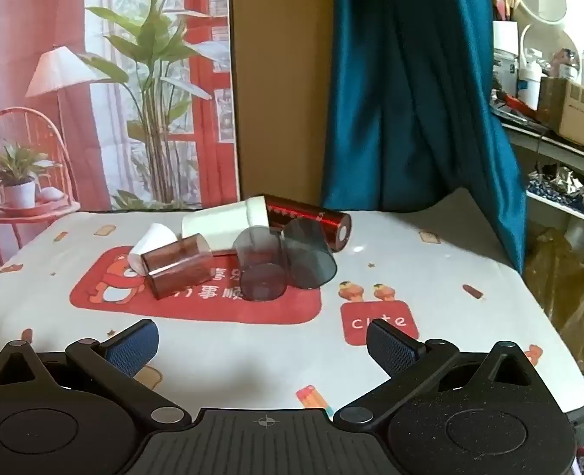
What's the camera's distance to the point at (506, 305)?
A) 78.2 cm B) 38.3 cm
B

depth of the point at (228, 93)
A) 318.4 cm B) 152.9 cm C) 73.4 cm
C

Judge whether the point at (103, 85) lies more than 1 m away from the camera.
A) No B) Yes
A

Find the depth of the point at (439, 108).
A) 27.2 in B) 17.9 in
B

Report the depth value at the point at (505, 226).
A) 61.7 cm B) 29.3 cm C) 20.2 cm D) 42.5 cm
D

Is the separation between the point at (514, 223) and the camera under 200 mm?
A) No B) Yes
A

